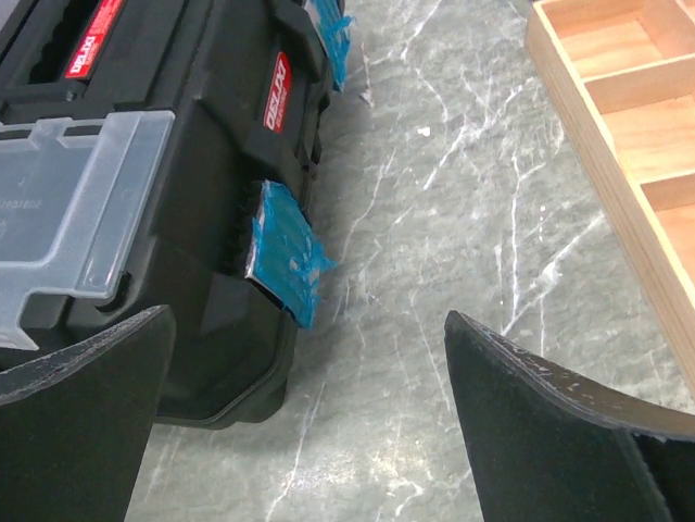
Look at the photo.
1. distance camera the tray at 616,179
Estimated at 36.8 cm.
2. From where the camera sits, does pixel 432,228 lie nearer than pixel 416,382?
No
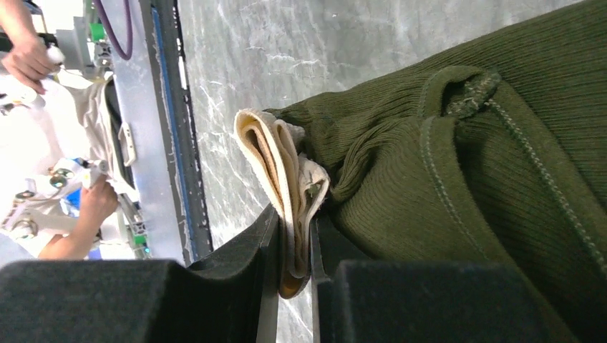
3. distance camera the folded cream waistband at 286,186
Estimated at 11.3 cm.
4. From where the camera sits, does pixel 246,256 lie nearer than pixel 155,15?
Yes
